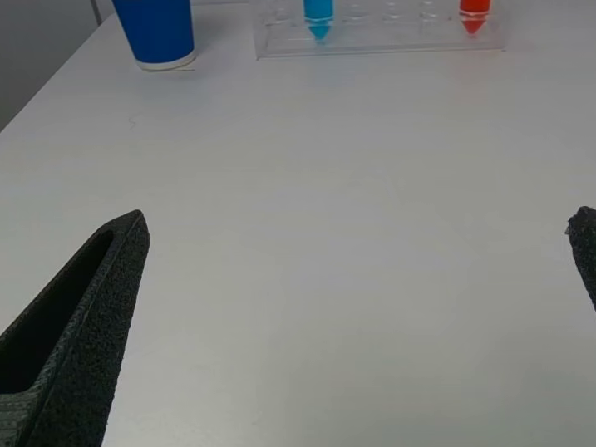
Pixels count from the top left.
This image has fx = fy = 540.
Estimate the camera's range to the point at <196, 253>.
[A] 318 mm
[B] 673 mm
[C] 1423 mm
Answer:
[A] 318 mm
If I'm looking through this camera, how far away is the point at <345, 402>?
[A] 165 mm
[B] 234 mm
Answer:
[B] 234 mm
Depth difference? the point at <15, 36> vs. the point at <161, 433>.
[A] 363 mm
[B] 249 mm
[C] 170 mm
[D] 530 mm
Answer:
[D] 530 mm
What depth does the camera see the point at <88, 315> at?
[A] 89 mm
[B] 160 mm
Answer:
[A] 89 mm
At what distance from the camera does the point at <515, 166> appear?
[A] 358 mm
[B] 175 mm
[C] 42 mm
[D] 86 mm
Answer:
[A] 358 mm
How far are the point at <88, 315> and the point at <161, 433> from each other?
[A] 163 mm
[B] 80 mm
[C] 674 mm
[D] 331 mm
Answer:
[A] 163 mm
